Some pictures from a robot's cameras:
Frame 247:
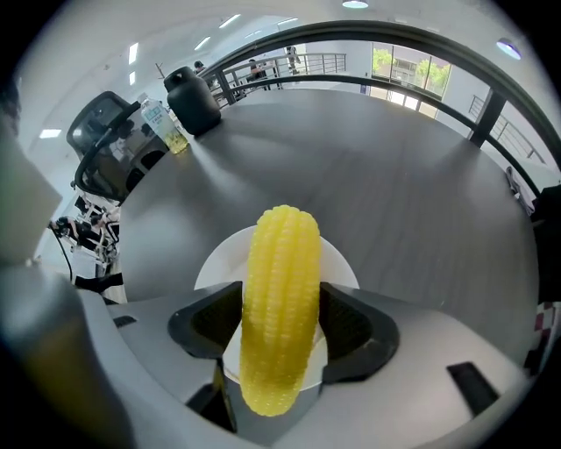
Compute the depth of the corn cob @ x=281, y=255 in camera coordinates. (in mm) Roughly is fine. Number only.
78
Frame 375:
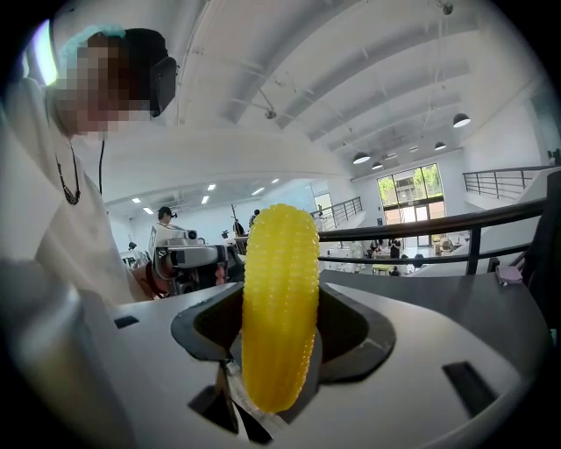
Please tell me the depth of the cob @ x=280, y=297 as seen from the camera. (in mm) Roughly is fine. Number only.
67
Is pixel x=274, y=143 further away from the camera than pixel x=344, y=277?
Yes.
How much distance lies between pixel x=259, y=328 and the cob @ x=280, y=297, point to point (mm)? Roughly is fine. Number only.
25
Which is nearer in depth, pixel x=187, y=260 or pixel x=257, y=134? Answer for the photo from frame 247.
pixel x=187, y=260
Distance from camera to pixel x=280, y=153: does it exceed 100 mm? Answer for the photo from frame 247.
Yes.
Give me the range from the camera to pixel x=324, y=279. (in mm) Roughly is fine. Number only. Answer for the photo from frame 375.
716
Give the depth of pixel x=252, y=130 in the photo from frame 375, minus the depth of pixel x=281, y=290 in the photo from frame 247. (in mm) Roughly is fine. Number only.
2176
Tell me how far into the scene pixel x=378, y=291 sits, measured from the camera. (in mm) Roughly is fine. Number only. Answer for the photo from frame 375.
475
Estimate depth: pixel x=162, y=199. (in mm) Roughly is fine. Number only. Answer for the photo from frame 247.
231
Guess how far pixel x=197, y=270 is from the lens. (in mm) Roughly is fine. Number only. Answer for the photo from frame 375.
185
